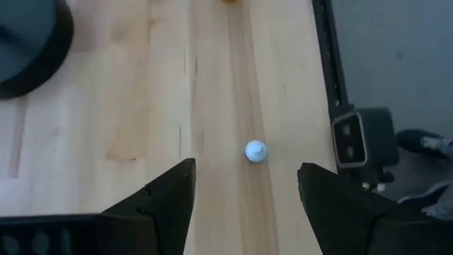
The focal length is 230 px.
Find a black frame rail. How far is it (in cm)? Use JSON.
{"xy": [327, 57], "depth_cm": 24.1}
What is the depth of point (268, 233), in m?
0.211
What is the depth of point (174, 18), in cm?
25.8
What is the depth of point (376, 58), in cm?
23.9
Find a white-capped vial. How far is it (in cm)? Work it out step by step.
Position in the image: (255, 150)
Edge pixels: (244, 151), (267, 151)
Apparent span = 267 - 244 = 23 px
Actual span ≈ 1.9 cm
Distance = focal length · actual span / apparent span = 230 · 1.9 / 23 = 19.0 cm
